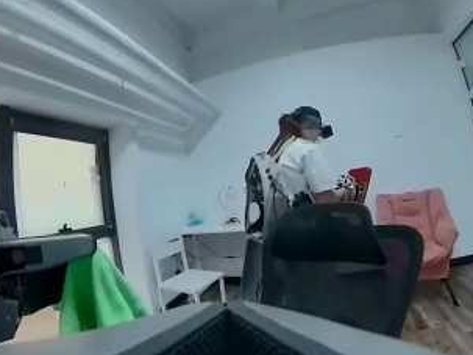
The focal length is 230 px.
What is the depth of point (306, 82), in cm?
240.7
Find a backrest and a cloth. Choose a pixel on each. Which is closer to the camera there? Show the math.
Backrest: at (327, 268), depth ≈ 67.2 cm
Cloth: at (302, 161), depth ≈ 117.2 cm
Compare the depths: 67.2 < 117.2
Closer to the camera: backrest
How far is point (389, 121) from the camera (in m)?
2.099
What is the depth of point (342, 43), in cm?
225.8
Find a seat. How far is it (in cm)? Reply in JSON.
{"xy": [423, 211], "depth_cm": 186.4}
